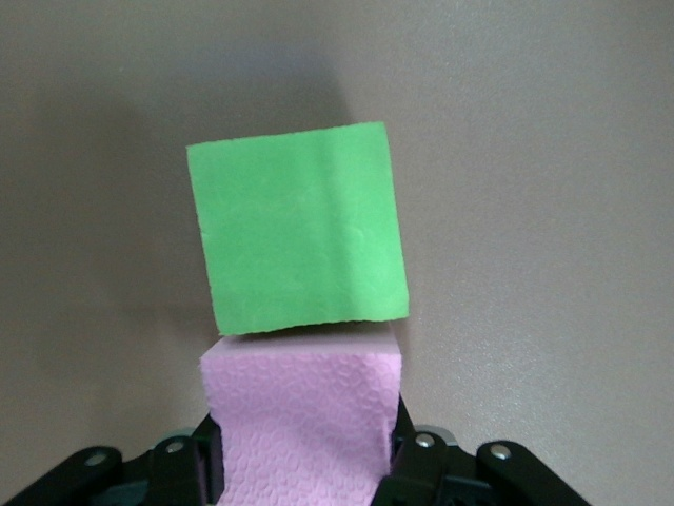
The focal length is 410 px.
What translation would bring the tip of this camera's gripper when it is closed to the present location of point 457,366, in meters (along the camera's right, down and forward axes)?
(0.064, -0.010, 0.018)

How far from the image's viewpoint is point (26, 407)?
0.197 m

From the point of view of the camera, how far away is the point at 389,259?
0.121 m

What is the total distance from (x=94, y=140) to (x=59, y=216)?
0.130ft

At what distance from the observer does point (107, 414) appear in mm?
194

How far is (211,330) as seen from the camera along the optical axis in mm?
188

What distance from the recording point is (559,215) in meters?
0.176

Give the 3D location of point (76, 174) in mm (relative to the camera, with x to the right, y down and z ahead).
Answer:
(-124, -38, 190)

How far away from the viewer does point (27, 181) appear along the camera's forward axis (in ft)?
0.629

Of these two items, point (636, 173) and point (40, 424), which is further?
point (40, 424)

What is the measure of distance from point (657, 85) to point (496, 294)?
0.111 metres

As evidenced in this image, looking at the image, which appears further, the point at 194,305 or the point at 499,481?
the point at 194,305

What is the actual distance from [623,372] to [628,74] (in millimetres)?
129

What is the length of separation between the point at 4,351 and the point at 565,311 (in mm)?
264

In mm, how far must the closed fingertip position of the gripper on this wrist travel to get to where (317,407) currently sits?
50

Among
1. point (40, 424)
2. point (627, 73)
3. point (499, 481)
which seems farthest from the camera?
point (40, 424)

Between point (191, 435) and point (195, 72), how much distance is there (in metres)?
0.152

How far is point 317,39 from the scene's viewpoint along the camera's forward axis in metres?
0.180

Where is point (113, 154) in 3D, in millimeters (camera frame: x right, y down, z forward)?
(-105, -47, 188)

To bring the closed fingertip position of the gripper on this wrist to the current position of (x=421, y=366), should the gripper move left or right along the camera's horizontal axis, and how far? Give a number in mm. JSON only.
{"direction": "right", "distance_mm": 48}

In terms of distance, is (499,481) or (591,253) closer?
(499,481)

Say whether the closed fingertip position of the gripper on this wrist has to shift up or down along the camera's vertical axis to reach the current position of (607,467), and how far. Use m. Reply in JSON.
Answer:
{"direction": "down", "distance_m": 0.035}

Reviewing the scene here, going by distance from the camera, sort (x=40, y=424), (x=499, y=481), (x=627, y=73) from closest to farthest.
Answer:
(x=499, y=481)
(x=627, y=73)
(x=40, y=424)

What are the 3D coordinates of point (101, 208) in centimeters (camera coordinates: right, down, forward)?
(-11.2, -2.2, 19.0)

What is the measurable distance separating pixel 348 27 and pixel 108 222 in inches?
5.55

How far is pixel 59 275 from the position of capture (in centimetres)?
19.3

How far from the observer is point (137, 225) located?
0.619ft
